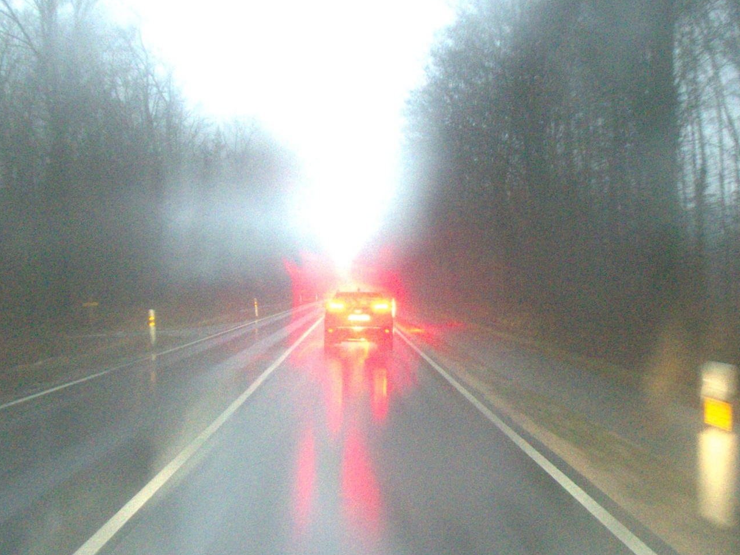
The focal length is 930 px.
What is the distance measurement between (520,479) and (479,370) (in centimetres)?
1145

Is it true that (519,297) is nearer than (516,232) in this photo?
Yes

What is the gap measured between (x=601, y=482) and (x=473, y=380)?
8.59 m

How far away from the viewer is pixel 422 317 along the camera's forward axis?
2246 centimetres

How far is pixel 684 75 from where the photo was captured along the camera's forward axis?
2293 centimetres

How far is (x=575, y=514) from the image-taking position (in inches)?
261

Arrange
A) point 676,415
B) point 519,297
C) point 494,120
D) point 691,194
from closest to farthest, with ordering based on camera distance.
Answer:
1. point 676,415
2. point 494,120
3. point 691,194
4. point 519,297

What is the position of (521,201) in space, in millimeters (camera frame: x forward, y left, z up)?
(38953, -6324, 3019)

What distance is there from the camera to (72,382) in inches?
652

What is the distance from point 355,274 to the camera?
22.4 m

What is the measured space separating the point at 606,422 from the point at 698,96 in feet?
46.0

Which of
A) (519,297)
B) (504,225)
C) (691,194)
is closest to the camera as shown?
(691,194)

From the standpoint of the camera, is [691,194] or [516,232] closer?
[691,194]

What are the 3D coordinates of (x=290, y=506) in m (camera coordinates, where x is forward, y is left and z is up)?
(6.69, 0.57, -1.57)

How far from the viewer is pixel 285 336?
73.4 ft

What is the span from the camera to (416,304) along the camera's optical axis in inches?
885

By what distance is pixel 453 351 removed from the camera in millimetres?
24063

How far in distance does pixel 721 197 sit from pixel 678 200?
249 cm

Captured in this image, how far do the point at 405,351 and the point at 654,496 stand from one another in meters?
15.3

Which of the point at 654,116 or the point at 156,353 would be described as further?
the point at 156,353

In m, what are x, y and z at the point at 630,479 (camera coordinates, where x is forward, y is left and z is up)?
(7.93, -2.22, -1.64)

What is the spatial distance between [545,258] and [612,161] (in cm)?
958

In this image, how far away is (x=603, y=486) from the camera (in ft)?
24.9
